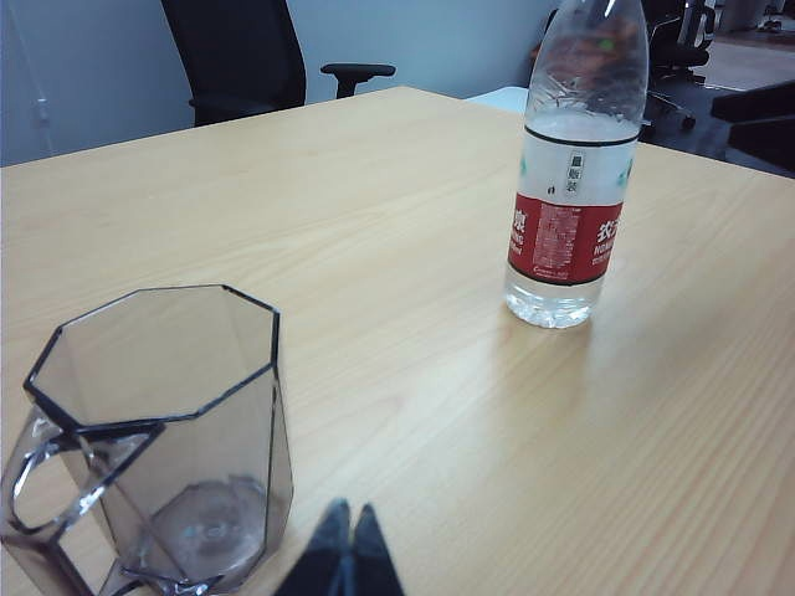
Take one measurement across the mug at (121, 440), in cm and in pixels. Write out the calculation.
True size ~ 8.4 cm
Endpoints: (16, 440), (287, 440)
Apparent size = 287 - 16 = 271 px
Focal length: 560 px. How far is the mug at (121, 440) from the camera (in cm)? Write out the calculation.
Distance from the camera = focal length * true size / apparent size = 560 * 8.4 / 271 = 17.4 cm
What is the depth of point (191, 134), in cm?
73.7
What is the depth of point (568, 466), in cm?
28.2
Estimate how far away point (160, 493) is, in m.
0.173
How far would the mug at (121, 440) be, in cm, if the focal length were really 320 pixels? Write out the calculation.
Distance from the camera = focal length * true size / apparent size = 320 * 8.4 / 271 = 9.9 cm
